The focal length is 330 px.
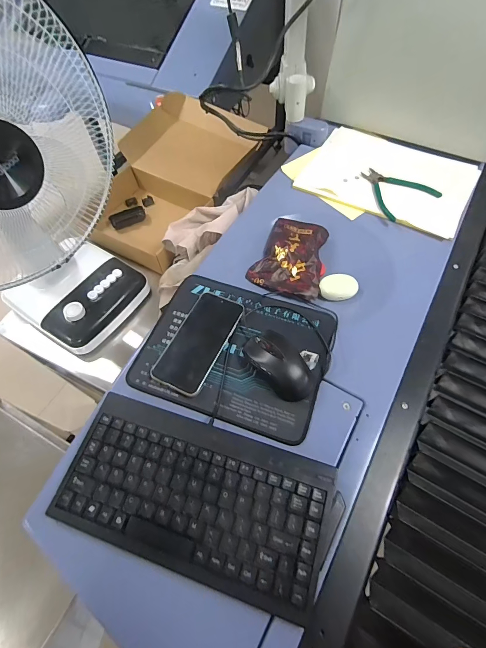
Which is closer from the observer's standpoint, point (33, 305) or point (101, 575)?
point (101, 575)

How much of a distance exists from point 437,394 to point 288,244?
0.33 meters

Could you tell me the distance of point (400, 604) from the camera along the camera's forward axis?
33.5 cm

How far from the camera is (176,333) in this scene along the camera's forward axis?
0.49 m

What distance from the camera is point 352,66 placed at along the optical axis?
68.9 centimetres

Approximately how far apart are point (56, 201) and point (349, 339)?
0.64 meters

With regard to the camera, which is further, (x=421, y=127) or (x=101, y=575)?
(x=421, y=127)

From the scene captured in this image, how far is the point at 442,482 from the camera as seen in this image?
396 mm

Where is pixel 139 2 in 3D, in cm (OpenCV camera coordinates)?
(-39.6, -122.6, 124.6)

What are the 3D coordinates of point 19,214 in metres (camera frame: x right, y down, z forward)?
(-0.464, -0.227, 0.680)

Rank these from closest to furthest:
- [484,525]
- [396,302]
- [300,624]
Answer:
1. [300,624]
2. [484,525]
3. [396,302]

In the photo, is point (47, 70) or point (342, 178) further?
point (342, 178)

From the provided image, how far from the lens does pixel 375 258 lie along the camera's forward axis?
0.57 m

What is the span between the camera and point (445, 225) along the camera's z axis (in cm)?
58.7

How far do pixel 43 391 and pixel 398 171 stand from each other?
147.5cm

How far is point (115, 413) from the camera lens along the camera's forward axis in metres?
0.41

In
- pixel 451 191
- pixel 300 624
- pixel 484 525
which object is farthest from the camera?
pixel 451 191

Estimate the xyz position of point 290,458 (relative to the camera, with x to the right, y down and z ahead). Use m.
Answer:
(0.055, 0.155, 0.378)

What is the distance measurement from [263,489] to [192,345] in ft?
0.69

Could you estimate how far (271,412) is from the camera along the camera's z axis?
0.43 metres

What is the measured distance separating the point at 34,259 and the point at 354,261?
0.70 meters

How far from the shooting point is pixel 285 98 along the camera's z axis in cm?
71.4

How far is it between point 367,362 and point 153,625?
385 mm
